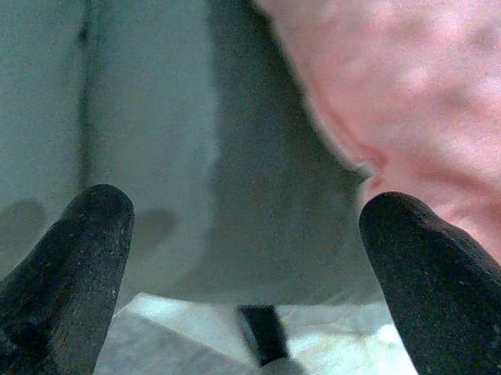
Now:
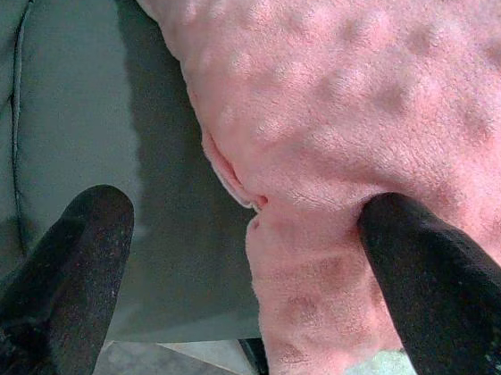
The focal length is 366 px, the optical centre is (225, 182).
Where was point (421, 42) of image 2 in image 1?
out of view
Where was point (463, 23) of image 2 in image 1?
out of view
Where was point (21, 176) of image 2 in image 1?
[88, 108]
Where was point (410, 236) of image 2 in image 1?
on the gripper
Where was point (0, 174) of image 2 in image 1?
[67, 104]
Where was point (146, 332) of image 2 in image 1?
[198, 280]
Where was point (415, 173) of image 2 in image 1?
out of view
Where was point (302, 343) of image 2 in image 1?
hidden
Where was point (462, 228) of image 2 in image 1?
out of view
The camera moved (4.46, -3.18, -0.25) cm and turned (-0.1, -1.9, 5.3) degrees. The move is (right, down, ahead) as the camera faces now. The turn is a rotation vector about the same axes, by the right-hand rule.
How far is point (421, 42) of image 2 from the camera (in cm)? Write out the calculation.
Same point in image 1: out of view, so can't triangulate
Depth ≈ 9.9 cm
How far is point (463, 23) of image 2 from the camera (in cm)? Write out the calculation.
Same point in image 1: out of view, so can't triangulate
Depth ≈ 10.3 cm
